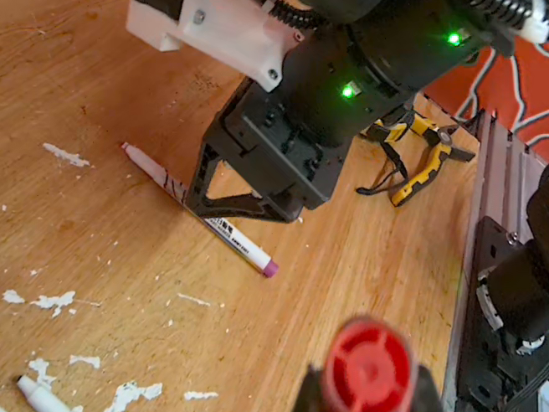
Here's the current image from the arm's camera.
What's the range from the camera to the red pen cap @ column 366, row 404 in centimetres? -> 8.0
Tell me how far into the scene pixel column 192, row 311 sits, measured from the camera. Report lengths in centimetres. -> 36.3
If you stretched a string from pixel column 546, row 400 straight to the red pen cap @ column 366, row 404, how long would it be in centimetres? -> 46.1
